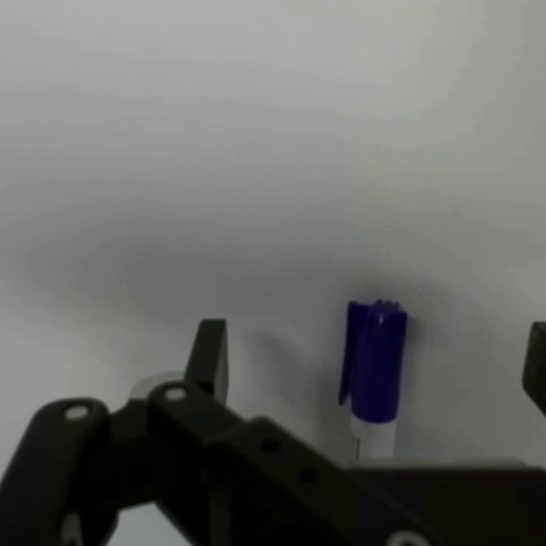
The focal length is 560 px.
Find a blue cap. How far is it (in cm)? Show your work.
Pixel: (374, 321)
Endpoints: (367, 421), (378, 301)
Span in the image = √((378 − 367)² + (421 − 301)²) = 121 px
Physical span ≈ 3.9 cm
Distance = focal length × physical span ÷ span in the image = 560 × 3.9 ÷ 121 = 18.0 cm
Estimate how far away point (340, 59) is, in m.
0.159
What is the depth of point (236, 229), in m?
0.176
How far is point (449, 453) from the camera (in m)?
0.193
